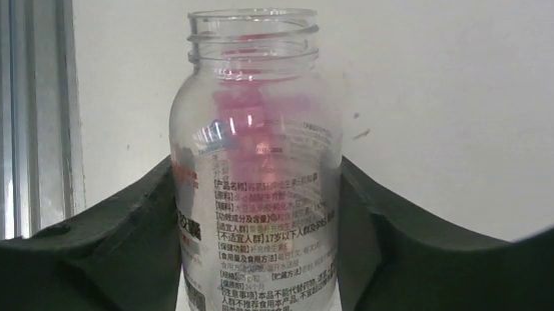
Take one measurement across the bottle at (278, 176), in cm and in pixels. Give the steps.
Physical size ≈ 4.7 cm
Edge pixels: (174, 176), (339, 176)
Size in pixels = 339 − 174 = 165 px
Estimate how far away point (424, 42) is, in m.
0.33
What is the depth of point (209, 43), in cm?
9.6
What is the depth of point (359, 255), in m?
0.10
